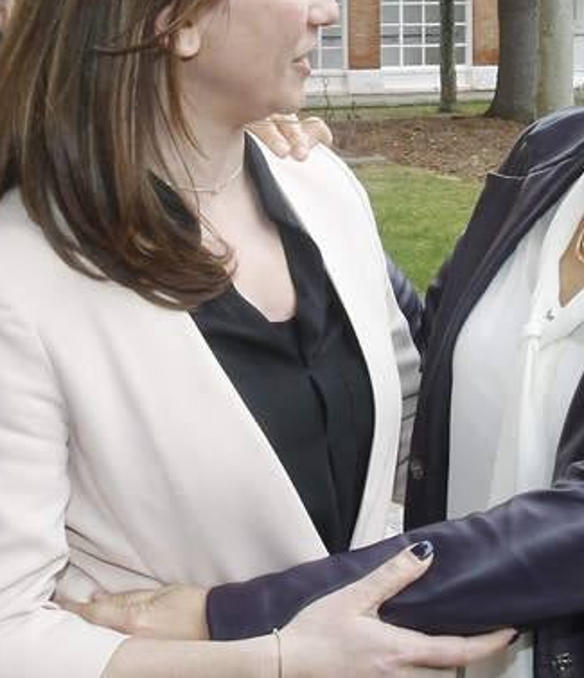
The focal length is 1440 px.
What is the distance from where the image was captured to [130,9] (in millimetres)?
1567

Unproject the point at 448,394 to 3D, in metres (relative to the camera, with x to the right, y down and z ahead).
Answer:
(0.22, 0.08, 2.00)

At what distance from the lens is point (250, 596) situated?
152cm

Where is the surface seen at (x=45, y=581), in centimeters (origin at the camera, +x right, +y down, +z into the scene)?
(-25, 24, 149)

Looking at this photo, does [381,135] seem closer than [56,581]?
No

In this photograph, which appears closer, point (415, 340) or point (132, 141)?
point (132, 141)

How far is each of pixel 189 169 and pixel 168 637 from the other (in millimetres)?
548

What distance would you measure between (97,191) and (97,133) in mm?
72

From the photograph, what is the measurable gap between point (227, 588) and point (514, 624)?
31cm

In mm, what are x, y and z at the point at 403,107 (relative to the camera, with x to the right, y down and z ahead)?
(2233, -4654, 28720)

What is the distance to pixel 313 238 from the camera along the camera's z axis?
5.94 ft

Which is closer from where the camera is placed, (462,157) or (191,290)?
(191,290)

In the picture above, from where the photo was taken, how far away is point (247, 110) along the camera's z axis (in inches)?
66.8

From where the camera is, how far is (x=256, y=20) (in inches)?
63.4

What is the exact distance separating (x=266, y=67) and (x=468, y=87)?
33.3 meters

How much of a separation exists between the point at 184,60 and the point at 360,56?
33.1 m

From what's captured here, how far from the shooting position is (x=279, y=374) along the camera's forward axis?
66.3 inches

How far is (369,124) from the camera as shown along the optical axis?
2076cm

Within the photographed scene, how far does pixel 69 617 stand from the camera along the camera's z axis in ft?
4.86

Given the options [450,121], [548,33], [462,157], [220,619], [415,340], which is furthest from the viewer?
[450,121]

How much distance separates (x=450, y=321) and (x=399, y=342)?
0.43 ft

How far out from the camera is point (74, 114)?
1.60 m

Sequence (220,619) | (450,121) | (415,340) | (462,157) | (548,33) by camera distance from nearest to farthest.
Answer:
1. (220,619)
2. (415,340)
3. (548,33)
4. (462,157)
5. (450,121)
